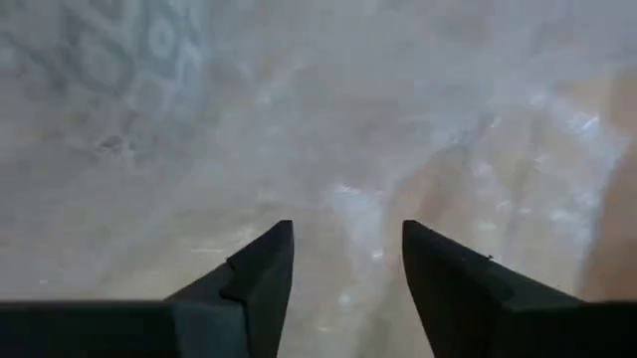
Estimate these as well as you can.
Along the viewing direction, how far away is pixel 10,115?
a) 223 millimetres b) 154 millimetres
b
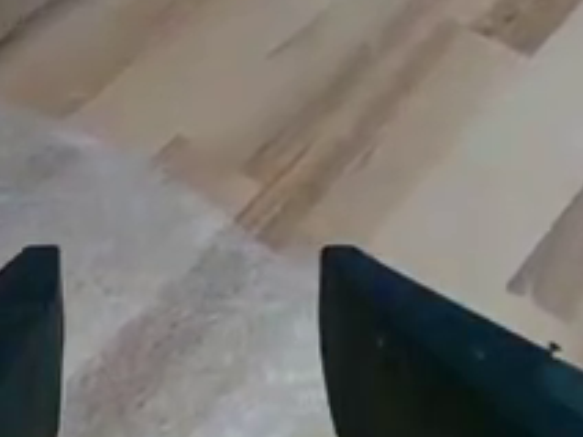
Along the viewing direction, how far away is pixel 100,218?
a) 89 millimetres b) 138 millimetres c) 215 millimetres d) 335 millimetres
d
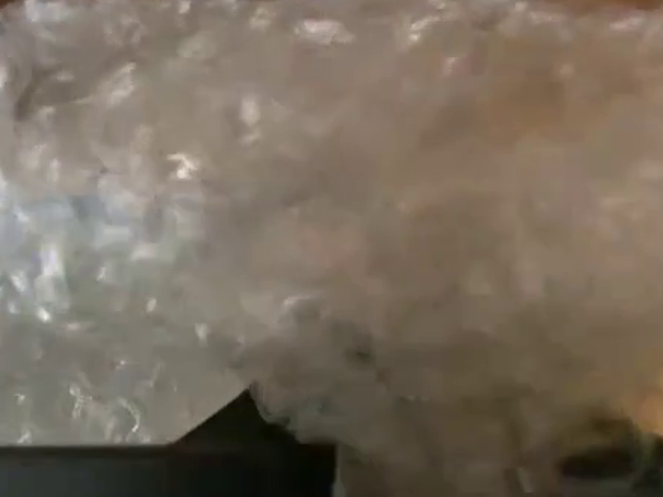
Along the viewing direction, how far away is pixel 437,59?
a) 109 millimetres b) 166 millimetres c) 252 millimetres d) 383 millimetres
b
